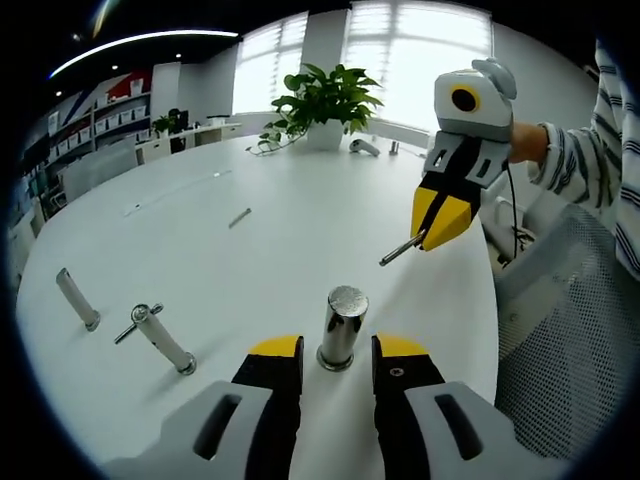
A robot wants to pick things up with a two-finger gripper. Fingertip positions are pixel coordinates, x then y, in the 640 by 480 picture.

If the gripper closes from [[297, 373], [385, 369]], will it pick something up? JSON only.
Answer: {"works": false, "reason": "slips"}

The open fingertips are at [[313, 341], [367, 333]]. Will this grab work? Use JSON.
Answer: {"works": true}

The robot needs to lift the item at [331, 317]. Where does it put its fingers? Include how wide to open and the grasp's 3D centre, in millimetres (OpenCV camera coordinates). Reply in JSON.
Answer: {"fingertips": [[295, 362], [375, 308]], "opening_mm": 63, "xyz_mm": [4, 51, 115]}

